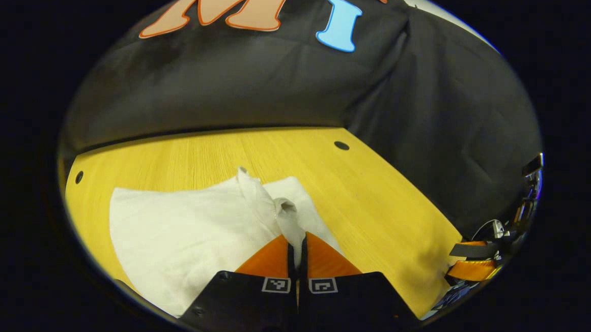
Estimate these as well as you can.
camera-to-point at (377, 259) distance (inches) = 9.2
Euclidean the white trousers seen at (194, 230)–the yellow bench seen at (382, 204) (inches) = 15.9
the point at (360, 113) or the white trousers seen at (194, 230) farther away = point at (360, 113)
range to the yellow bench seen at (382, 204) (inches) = 14.2
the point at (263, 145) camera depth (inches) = 17.4
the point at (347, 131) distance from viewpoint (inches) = 25.9
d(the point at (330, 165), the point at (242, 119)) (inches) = 11.3
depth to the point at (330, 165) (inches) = 17.4
